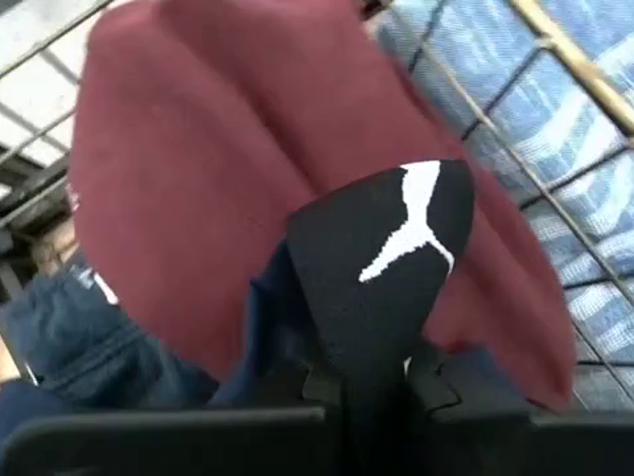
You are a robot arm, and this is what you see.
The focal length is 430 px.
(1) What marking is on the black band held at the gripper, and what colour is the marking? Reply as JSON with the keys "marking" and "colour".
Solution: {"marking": "leaping cat logo", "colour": "white"}
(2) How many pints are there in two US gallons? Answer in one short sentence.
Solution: There are 16 US pints in two US gallons.
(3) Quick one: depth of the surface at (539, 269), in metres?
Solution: roughly 0.124 m
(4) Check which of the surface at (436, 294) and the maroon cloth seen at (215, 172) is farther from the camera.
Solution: the maroon cloth seen at (215, 172)
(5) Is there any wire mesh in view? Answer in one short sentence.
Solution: Yes, wire mesh can be seen around the fabric.
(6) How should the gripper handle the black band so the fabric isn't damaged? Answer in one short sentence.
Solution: Pinch it firmly but gently and lift slowly, so that it doesn't snag on the wire mesh.
